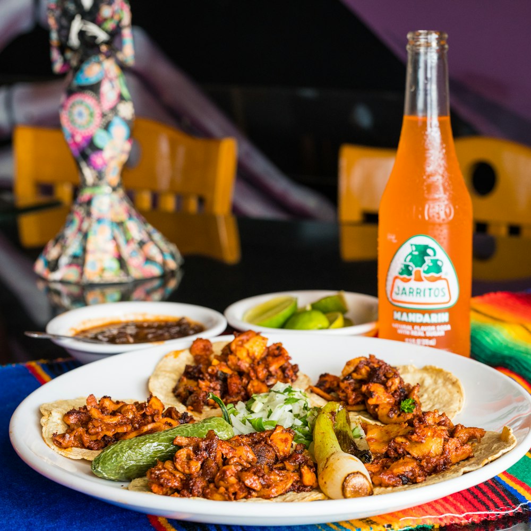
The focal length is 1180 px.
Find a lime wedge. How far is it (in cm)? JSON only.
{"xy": [272, 312], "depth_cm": 84.3}
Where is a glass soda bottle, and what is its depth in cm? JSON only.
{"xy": [426, 216], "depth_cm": 76.8}
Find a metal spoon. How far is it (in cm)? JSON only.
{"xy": [61, 336], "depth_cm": 78.9}
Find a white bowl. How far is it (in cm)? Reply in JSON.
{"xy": [127, 314], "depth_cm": 87.9}
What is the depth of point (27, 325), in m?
0.908
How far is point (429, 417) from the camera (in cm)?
62.6
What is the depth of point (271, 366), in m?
0.719
